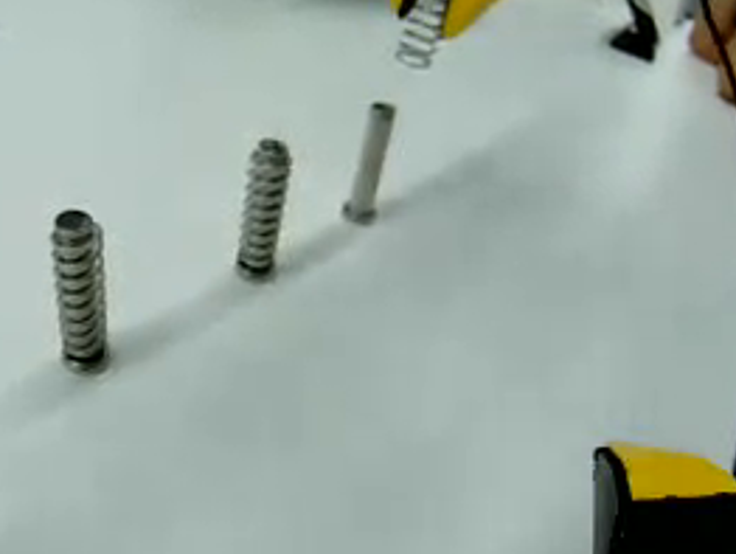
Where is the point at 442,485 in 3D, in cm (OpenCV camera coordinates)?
(2.6, 6.9, 19.0)

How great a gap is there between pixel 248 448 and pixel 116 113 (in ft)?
0.777

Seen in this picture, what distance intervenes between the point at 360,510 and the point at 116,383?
0.090 metres

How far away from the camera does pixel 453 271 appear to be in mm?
282

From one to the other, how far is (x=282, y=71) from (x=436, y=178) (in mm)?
161

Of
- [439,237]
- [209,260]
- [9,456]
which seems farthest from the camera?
[439,237]

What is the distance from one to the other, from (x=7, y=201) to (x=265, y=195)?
130mm

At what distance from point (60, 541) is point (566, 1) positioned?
1174 millimetres

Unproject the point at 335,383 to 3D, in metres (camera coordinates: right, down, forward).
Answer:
(-0.011, 0.038, 0.213)

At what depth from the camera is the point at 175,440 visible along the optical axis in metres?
0.178

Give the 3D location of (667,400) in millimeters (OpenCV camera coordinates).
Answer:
(136, 59, 243)

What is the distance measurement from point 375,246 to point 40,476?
180 millimetres

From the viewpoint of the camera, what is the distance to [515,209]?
0.341 m

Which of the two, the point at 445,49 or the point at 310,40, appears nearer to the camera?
the point at 310,40

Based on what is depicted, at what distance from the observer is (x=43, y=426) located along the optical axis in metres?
0.165

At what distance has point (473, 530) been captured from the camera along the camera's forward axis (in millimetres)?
179

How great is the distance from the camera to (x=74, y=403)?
176 mm

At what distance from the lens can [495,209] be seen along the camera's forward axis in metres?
0.335

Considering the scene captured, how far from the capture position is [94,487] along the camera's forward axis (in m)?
0.156

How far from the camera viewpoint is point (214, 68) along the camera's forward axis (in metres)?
0.408

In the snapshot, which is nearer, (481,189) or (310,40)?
(481,189)

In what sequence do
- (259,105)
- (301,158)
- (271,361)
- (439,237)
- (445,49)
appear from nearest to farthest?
1. (271,361)
2. (439,237)
3. (301,158)
4. (259,105)
5. (445,49)

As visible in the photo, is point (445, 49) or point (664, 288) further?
point (445, 49)
